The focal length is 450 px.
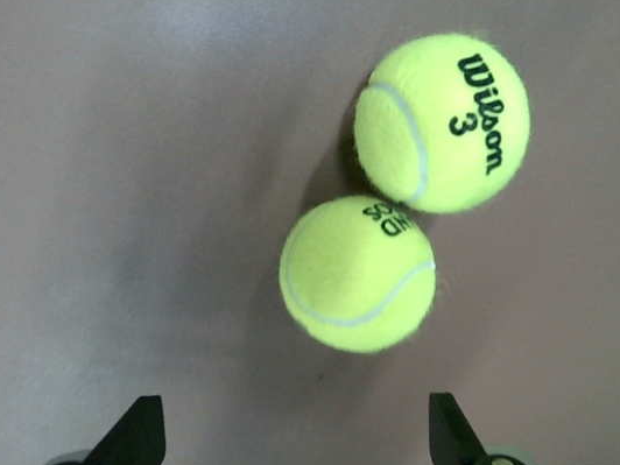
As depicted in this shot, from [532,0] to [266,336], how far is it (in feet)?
0.680

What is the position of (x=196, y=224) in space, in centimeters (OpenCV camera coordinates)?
(-5.3, -0.4, 21.5)

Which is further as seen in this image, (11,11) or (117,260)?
(117,260)

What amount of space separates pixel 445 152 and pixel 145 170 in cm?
12.9

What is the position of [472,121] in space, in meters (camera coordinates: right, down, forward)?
(0.055, -0.037, 0.150)

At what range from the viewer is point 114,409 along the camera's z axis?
244 mm

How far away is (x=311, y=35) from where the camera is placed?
0.631 feet

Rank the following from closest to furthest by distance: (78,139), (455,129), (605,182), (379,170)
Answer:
(455,129) → (379,170) → (78,139) → (605,182)

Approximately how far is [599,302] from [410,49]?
0.683ft

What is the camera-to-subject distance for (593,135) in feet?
0.751

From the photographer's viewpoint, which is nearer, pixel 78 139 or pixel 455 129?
pixel 455 129

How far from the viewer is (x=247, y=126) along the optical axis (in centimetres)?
20.2

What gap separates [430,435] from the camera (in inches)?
5.69

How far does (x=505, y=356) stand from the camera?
0.895ft

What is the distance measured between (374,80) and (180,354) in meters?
0.167

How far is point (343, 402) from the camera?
266 mm

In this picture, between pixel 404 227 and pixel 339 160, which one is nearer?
pixel 404 227

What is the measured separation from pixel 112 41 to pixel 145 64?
14 millimetres

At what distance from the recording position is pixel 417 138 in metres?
0.155

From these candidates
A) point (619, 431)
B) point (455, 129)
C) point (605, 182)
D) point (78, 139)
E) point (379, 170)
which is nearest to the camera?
point (455, 129)

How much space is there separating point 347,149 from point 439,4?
75 mm

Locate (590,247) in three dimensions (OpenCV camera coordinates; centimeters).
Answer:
(16.2, 0.9, 25.3)

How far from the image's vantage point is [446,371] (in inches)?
10.62
